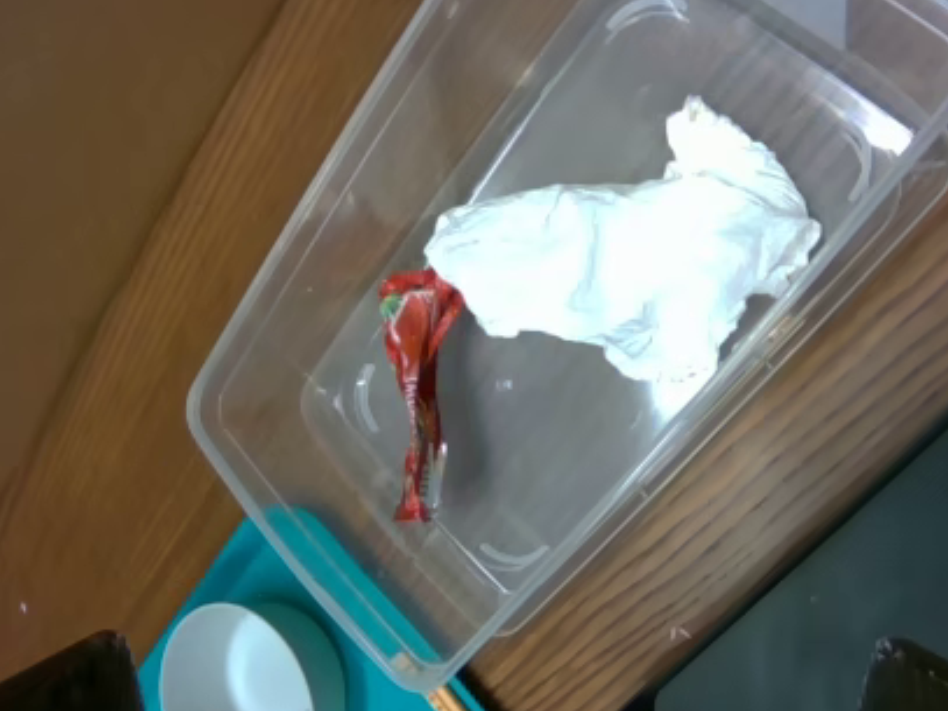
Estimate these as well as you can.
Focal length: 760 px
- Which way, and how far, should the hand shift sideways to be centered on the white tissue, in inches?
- Right by 2.1 inches.
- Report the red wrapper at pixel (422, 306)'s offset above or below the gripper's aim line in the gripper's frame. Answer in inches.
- Down by 2.0 inches.
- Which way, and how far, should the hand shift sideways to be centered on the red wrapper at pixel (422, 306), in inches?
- Left by 1.6 inches.
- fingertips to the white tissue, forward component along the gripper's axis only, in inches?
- 10.2 inches.
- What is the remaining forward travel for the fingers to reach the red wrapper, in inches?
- 12.1 inches.
